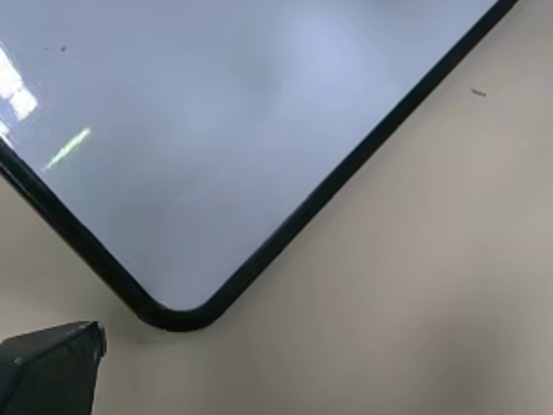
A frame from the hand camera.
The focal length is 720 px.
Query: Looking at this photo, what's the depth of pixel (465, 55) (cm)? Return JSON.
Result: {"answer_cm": 17.7}
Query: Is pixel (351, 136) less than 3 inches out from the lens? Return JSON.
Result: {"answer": false}
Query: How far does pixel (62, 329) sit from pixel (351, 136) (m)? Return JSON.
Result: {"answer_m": 0.081}
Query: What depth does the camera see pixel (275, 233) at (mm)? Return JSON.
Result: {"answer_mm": 144}
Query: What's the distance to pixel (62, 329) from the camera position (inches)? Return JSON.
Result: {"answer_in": 3.9}
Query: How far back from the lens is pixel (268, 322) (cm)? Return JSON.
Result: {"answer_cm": 14.4}
